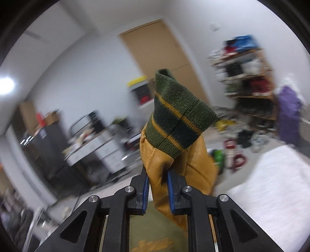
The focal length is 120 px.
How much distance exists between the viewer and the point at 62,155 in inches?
57.68

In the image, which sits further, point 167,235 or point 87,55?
point 87,55

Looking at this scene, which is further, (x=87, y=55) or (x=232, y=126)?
(x=87, y=55)

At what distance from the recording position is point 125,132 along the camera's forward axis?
192.1 centimetres

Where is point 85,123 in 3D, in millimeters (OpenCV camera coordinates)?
(-1231, -177, 1782)

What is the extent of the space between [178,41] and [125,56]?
101.9 centimetres

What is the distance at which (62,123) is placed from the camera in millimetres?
1726

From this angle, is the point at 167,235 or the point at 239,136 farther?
the point at 239,136

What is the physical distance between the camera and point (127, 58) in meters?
1.699

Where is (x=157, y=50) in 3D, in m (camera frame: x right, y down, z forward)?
(-0.005, -1.455, 1.741)

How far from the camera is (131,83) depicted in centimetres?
148.2

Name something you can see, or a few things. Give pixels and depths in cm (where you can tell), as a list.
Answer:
- cluttered shelf (250,81): 79.9 cm
- mustard leather sleeve (161,167): 9.4 cm
- white bed (271,194)

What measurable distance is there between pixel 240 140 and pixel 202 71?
1.486 m

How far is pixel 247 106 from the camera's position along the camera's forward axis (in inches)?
40.08

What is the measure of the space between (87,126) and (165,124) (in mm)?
2092

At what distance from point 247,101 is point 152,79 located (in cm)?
148.0

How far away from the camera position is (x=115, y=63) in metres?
1.682

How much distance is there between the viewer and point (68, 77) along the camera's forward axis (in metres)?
1.555
